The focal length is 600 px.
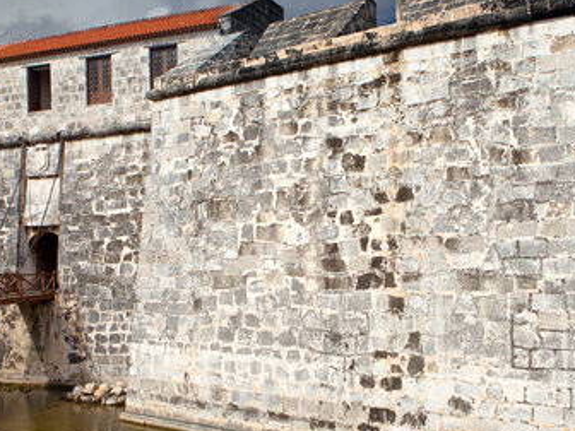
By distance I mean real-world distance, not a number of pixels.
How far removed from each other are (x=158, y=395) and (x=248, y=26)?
7.36m

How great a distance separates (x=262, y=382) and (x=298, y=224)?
8.28ft

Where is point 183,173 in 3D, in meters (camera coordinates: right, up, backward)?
(-1.79, 0.73, -10.67)

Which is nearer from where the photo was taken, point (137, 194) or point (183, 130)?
point (183, 130)

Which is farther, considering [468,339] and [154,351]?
[154,351]

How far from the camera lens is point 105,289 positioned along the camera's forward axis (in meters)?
13.7

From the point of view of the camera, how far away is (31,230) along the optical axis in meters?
15.2

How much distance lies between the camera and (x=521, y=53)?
294 inches

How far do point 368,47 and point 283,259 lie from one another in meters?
3.40

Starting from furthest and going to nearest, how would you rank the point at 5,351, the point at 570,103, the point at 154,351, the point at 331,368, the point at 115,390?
the point at 5,351 → the point at 115,390 → the point at 154,351 → the point at 331,368 → the point at 570,103

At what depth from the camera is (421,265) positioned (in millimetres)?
7948

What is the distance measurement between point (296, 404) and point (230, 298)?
203 centimetres

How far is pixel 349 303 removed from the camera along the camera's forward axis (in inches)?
335

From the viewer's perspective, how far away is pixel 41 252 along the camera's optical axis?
1562 centimetres

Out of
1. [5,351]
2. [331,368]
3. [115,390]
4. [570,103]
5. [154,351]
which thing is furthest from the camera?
[5,351]

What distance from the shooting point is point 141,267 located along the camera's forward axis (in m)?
11.0

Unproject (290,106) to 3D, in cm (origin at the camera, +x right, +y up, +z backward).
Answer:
(5, 170, -947)

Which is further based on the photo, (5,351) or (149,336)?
(5,351)

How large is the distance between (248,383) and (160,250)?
2.95 meters

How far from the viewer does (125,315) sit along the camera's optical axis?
1336 centimetres

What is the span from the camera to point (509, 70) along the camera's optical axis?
7.53m

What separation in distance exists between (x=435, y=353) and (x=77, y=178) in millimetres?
10130

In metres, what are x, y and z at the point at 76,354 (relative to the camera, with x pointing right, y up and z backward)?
(-4.79, -3.19, -13.96)
